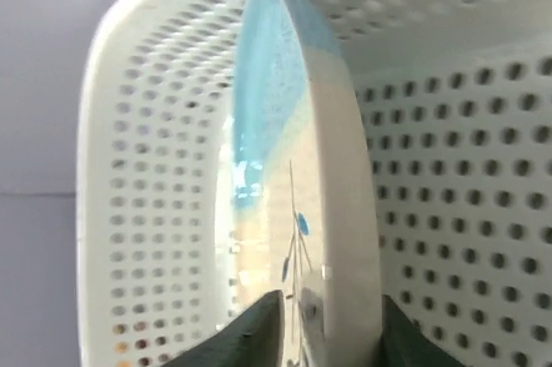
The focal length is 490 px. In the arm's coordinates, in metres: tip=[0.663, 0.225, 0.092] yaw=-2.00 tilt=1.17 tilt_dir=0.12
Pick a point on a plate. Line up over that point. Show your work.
Plate: pixel (324, 216)
Where the gripper would land: (449, 296)
Offset right in the image ≈ 0.033 m, ignoring height (the point only appears left of the landing spot because of the viewpoint)
Offset up in the image ≈ 0.023 m
Image right, in the arm's axes = (cos(yaw), sin(yaw)) = (cos(-2.00), sin(-2.00)) = (-0.416, -0.909)
Image up, in the arm's axes = (-sin(yaw), cos(yaw)) = (0.909, -0.416)
Move = offset right × image right + offset up × image up = 0.033 × (-0.416, -0.909) + 0.023 × (0.909, -0.416) = (0.007, -0.040) m
Goal = tip + move = (0.663, 0.225) + (0.007, -0.040) = (0.670, 0.185) m
Distance to move = √(0.007² + (-0.040)²) = 0.041 m
Lined up already (within 0.02 m)? 0.041 ≥ 0.02, so no
